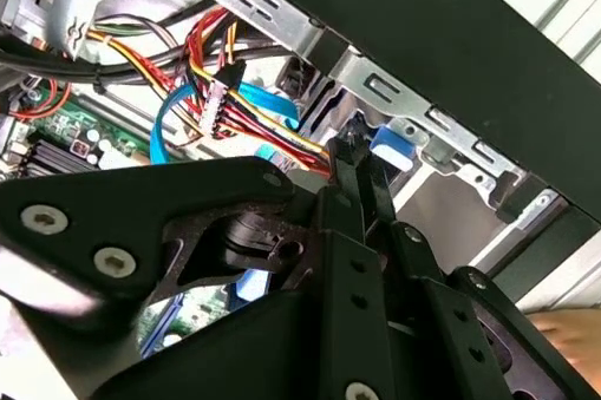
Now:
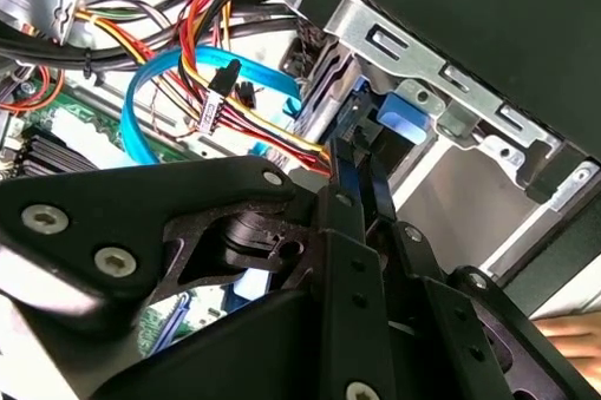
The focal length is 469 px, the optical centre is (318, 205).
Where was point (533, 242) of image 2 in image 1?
[501, 256]
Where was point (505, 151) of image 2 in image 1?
[480, 178]
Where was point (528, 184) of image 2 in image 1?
[498, 205]
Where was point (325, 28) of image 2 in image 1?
[329, 74]
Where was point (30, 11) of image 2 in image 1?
[44, 28]
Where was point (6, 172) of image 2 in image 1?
[10, 175]
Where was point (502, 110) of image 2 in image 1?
[477, 145]
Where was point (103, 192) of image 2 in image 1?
on the gripper
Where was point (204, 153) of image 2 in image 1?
[201, 160]
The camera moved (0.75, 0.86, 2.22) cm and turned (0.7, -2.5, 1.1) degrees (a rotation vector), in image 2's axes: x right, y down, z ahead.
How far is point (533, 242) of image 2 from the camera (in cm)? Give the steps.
In image 1: (501, 256)
Lens distortion: small
Corrected for the turn = (501, 256) rotated by (-0.7, 2.5, -1.1) degrees = (526, 259)
Parallax in y = 259 - 242 = 17 px
Pixels from centre = 259 - 205 = 54 px
Depth = (focal length · move down - pixels from centre · move ahead) / parallax = (469 · 0.86 - 54 · 2.22) / 17 = (403.34 - 119.88) / 17 = 283.46 / 17 = 16.7 cm
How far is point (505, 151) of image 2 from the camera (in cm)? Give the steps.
In image 1: (480, 178)
Lens distortion: small
Corrected for the turn = (480, 178) rotated by (-0.7, 2.5, -1.1) degrees = (503, 180)
Parallax in y = 180 - 151 = 29 px
Pixels from centre = 180 - 205 = -25 px
Depth = (focal length · move down - pixels from centre · move ahead) / parallax = (469 · 0.86 - (-25) · 2.22) / 29 = (403.34 - (-55.5)) / 29 = 458.84 / 29 = 15.8 cm
